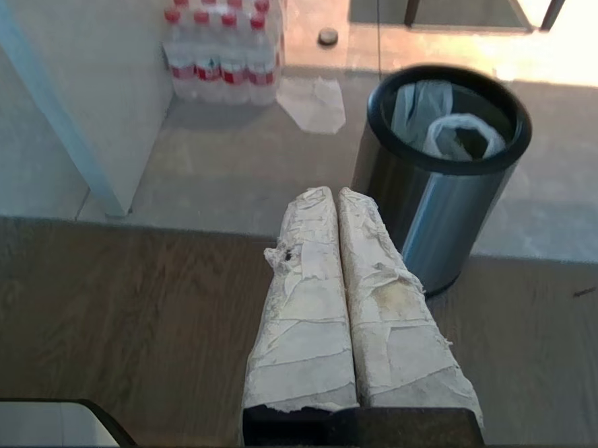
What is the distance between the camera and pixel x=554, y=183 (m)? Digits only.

0.941

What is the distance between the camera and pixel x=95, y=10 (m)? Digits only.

0.718

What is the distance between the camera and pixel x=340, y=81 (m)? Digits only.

1.130

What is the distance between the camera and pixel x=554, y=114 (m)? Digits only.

1.067

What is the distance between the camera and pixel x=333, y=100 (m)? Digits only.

1.086

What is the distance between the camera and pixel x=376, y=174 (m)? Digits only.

0.595

